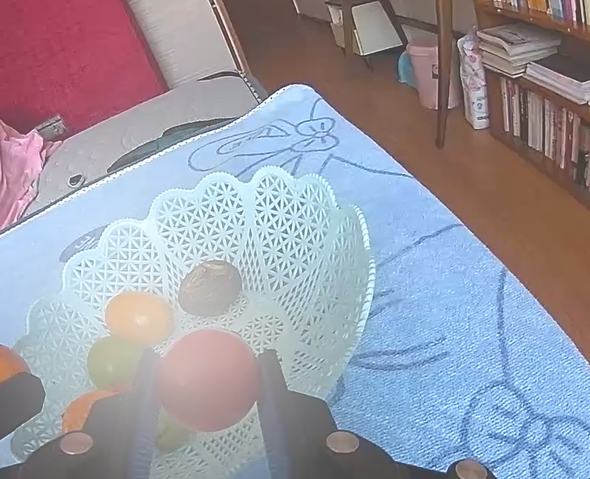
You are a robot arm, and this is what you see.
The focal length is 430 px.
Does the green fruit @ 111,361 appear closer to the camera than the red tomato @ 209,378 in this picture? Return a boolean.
False
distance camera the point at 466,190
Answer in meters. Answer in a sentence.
The distance from the camera to the point at 466,190 is 1.446 m.
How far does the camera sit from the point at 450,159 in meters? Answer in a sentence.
The scene depth at the point at 450,159 is 1.625 m.
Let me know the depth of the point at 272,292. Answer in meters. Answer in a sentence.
The point at 272,292 has a depth from the camera of 0.258 m.
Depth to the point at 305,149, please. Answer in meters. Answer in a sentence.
Along the camera's viewing axis, the point at 305,149 is 0.397 m out.
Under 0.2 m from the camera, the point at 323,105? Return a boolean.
False
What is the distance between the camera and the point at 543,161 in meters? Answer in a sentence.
In this image, the depth of the point at 543,161 is roughly 1.436 m.
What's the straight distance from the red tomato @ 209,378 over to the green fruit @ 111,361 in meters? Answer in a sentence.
Going straight from the red tomato @ 209,378 to the green fruit @ 111,361 covers 0.140 m.
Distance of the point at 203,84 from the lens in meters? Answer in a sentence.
The camera is separated from the point at 203,84 by 2.027 m.
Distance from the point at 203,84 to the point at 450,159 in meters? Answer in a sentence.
The point at 450,159 and the point at 203,84 sit about 1.240 m from each other.
